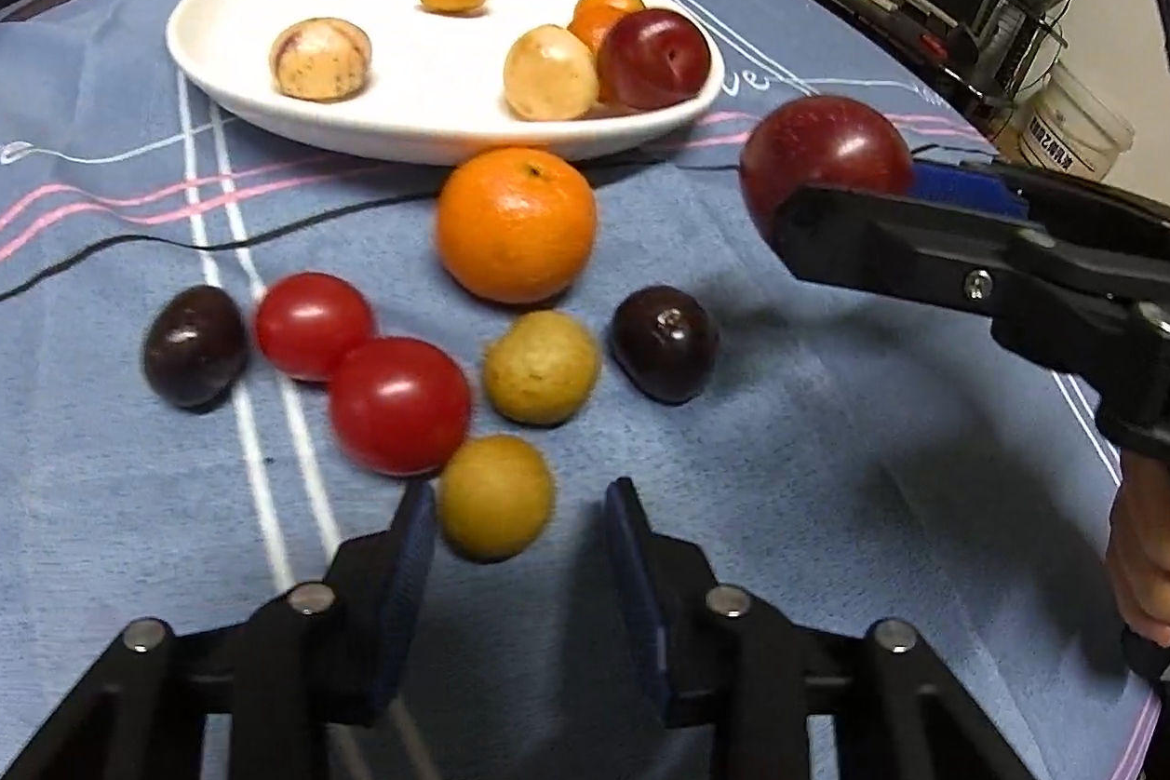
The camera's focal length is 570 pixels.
**Which is physically smaller: the small yellow fruit near (495,505), or the orange near (515,224)?**
the small yellow fruit

**what move in the camera's directions, left/right, up/down and forward/back, gets the small yellow fruit near (495,505) to where the plate near (209,34) is?**
13.2 centimeters left; 16.9 centimeters up; 9.0 centimeters forward

**Consider the orange near (515,224). Is the plate near (209,34) to its right or its left in the image?**
left

